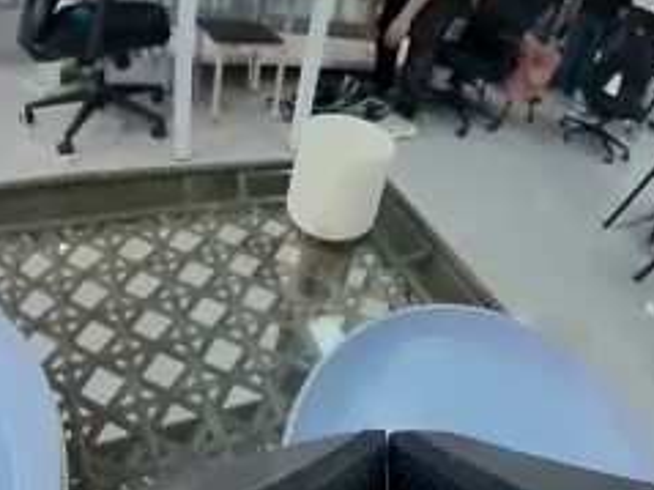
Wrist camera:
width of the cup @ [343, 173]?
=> Around 7.8 centimeters, I'd say.
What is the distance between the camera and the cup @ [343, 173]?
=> Depth: 33.8 centimeters.
